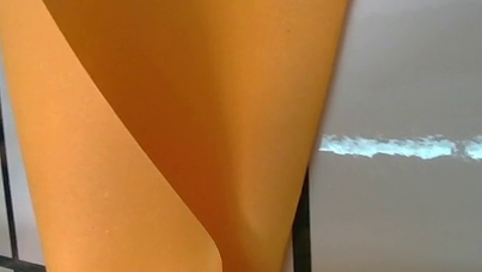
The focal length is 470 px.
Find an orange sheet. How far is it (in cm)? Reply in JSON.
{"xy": [170, 60], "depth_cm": 9.1}
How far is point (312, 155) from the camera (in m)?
0.089
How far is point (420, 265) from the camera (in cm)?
8.2
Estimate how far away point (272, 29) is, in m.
0.083
